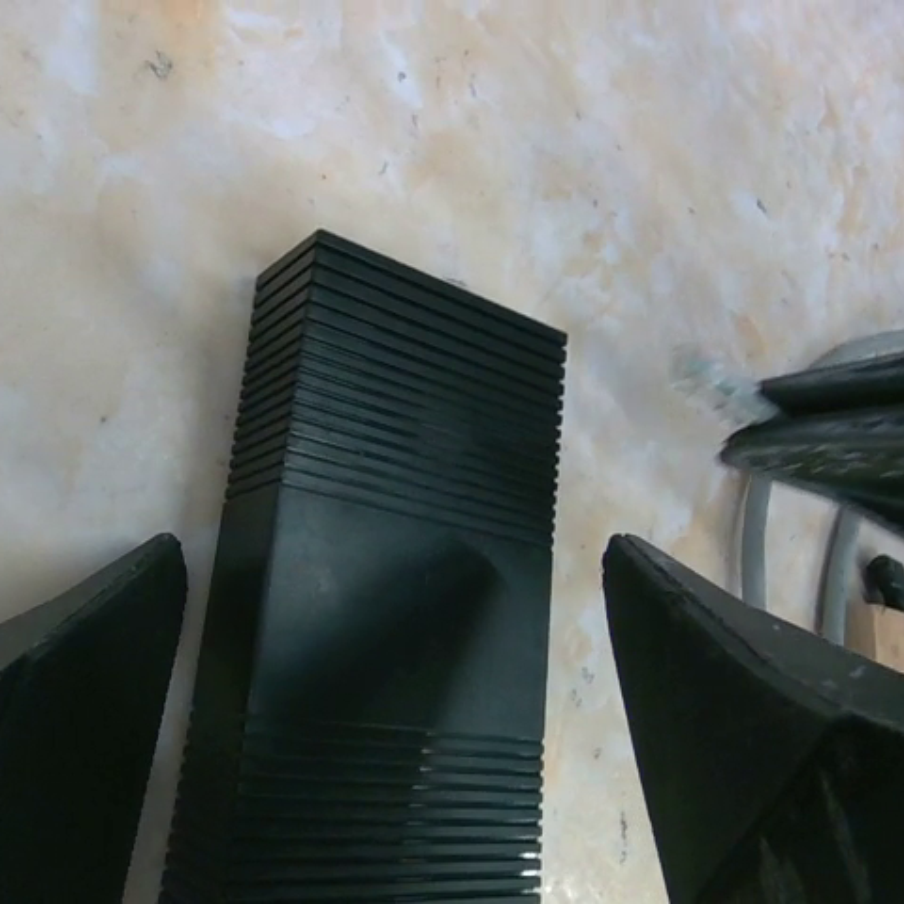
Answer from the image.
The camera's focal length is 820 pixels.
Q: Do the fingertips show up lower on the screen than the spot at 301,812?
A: nope
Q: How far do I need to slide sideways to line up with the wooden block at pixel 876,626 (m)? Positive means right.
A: 0.155
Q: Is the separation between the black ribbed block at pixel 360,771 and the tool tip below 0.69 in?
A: nope
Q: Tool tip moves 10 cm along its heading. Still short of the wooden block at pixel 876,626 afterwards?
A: nope
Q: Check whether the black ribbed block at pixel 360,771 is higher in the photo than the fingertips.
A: nope
